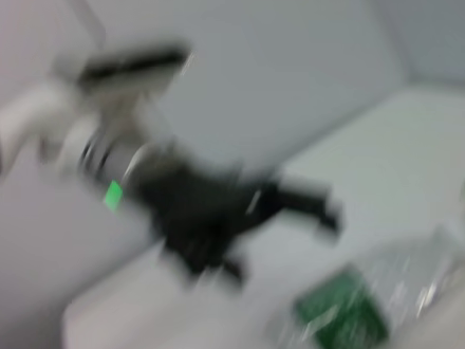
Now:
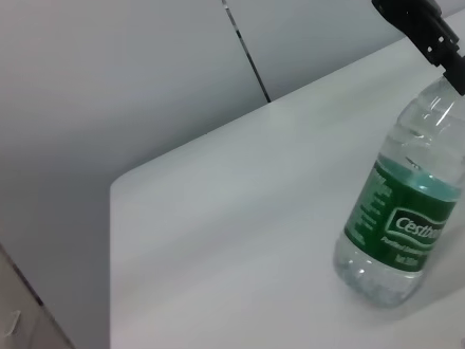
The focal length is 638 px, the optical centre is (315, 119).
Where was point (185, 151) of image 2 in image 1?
[135, 269]
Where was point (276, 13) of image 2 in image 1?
[212, 119]
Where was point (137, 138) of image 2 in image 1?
[85, 262]
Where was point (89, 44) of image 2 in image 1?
[27, 176]
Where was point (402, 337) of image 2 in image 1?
out of view
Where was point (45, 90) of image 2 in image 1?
out of view
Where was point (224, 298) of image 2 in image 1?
out of view
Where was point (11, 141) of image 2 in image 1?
out of view
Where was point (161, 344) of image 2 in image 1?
out of view
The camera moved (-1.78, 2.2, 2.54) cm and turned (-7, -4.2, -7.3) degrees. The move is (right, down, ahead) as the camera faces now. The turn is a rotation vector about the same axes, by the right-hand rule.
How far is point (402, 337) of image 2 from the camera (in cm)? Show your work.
Same point in image 1: out of view, so can't triangulate
Depth ≈ 40.7 cm
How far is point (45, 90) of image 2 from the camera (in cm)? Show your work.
Same point in image 1: out of view, so can't triangulate
Depth ≈ 81.3 cm
